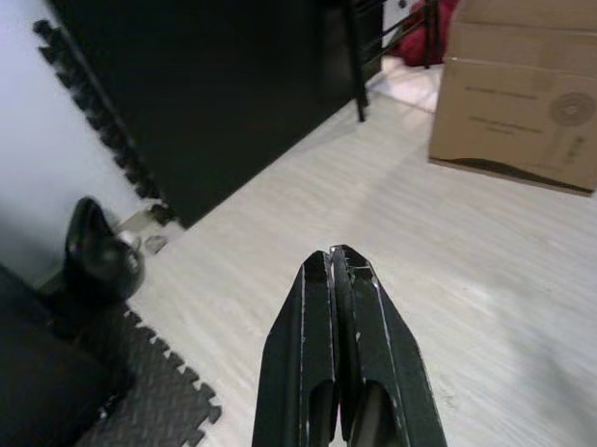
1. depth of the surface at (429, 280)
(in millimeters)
Its depth is about 915 mm.
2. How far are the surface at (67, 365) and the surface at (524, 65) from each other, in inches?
Roughly 42.9 in in a straight line.
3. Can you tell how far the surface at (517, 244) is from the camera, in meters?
It's roughly 0.941 m from the lens.
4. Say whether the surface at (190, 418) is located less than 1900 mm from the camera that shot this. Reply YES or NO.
YES.
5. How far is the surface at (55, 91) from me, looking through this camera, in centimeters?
Estimated at 81.2 cm.
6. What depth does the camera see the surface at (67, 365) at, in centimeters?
Its depth is about 71.9 cm.
